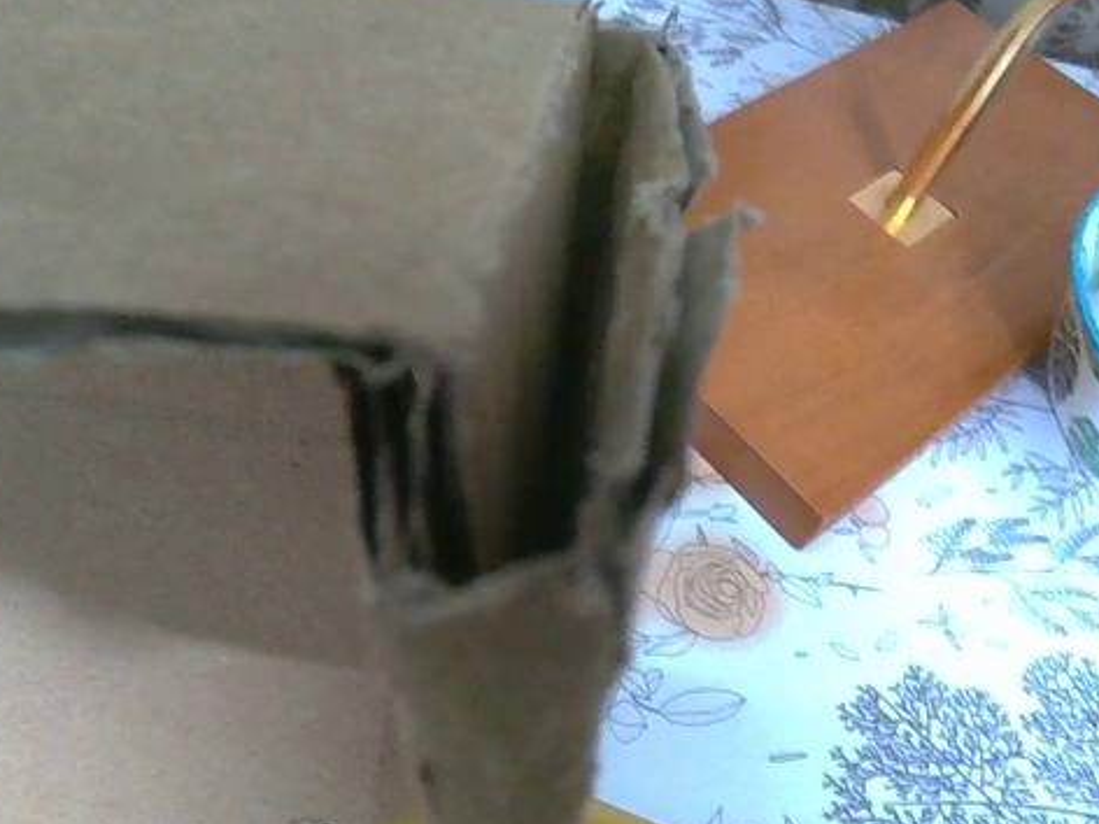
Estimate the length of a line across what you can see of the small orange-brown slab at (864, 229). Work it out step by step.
Physical span ≈ 11.9 cm
Opposite edges: (742, 107), (1009, 374)
Apparent span = √((1009 - 742)² + (374 - 107)²) = 378 px
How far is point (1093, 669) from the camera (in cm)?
22.9
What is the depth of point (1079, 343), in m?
0.221
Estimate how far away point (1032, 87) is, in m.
0.314
